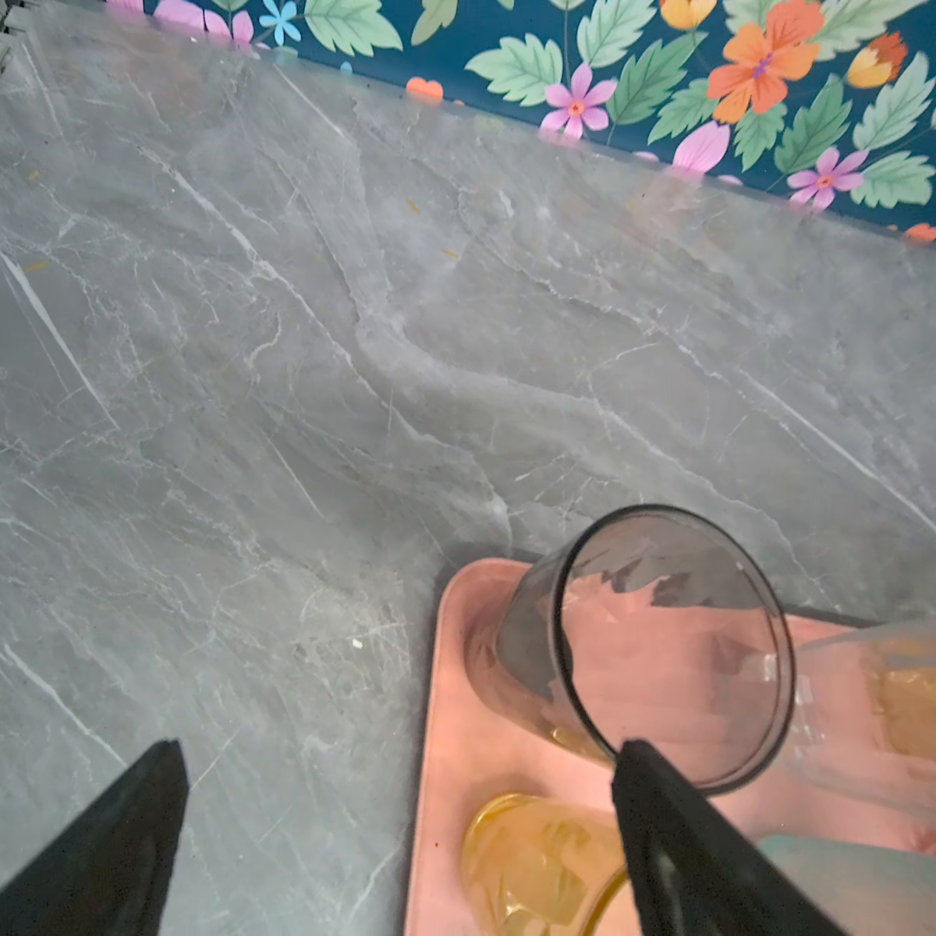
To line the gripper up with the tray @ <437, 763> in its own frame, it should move 1.8 cm right and 15.9 cm down.
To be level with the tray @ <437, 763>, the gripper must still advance 11.8 cm.
